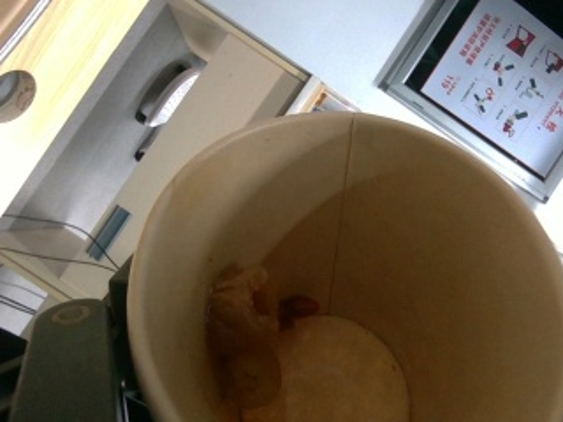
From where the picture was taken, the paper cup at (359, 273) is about 0.135 meters away.
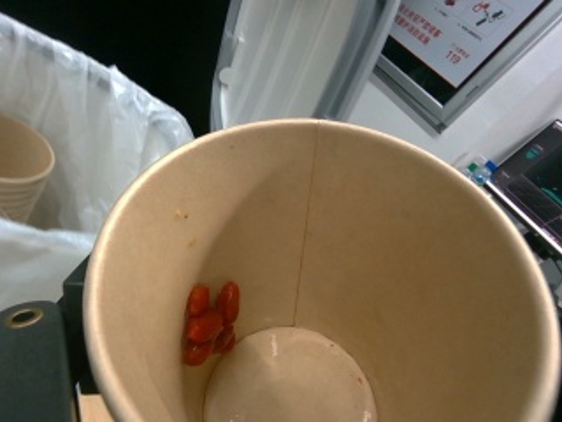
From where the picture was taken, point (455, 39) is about 1.366 meters away.
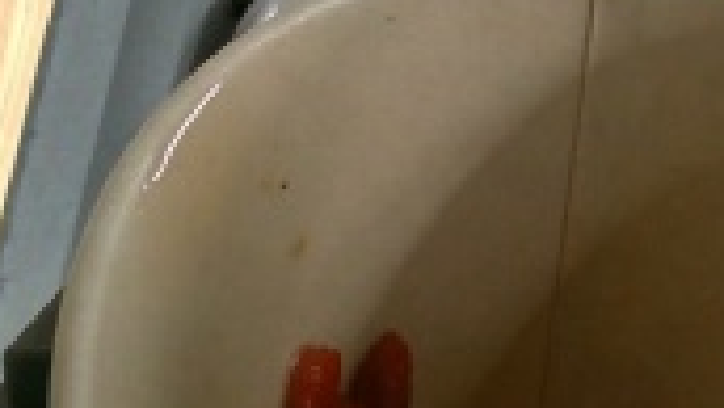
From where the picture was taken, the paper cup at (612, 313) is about 0.128 meters away.
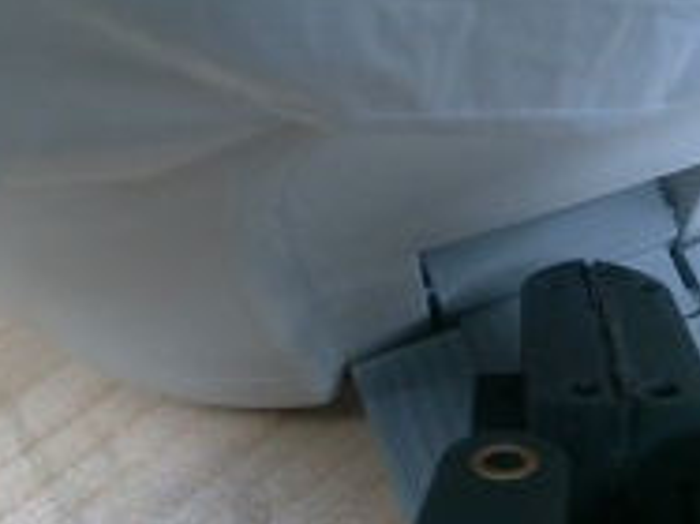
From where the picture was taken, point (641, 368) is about 0.077 meters away.
